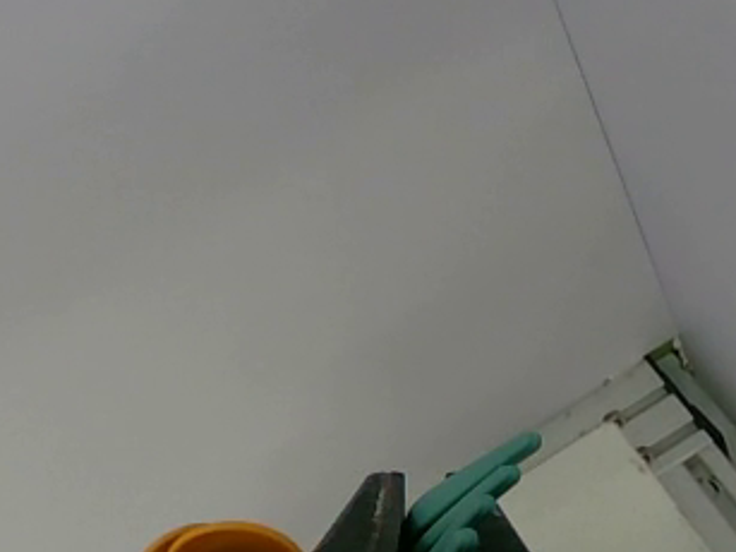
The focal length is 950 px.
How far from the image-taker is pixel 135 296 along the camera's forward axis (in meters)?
0.41

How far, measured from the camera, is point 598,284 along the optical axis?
47.9cm

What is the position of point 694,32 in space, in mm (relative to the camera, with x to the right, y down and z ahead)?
(98, -73, 286)

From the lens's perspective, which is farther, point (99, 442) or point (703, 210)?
point (99, 442)

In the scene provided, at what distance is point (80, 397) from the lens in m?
0.42

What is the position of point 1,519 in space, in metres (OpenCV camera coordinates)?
(-0.173, 0.115, 0.446)

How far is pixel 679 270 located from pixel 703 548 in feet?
0.42

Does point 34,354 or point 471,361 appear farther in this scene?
point 471,361

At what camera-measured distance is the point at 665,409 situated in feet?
1.61

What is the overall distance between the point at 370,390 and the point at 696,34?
0.806 feet

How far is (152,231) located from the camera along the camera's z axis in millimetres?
393

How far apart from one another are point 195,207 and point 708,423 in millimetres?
281

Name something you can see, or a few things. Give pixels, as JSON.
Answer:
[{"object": "teal fork", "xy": [471, 478]}]

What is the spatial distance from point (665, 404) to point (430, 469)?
0.432 ft

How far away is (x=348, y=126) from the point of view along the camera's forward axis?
1.289ft

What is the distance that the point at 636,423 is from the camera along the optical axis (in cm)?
48.9

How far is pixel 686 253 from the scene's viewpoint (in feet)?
1.35
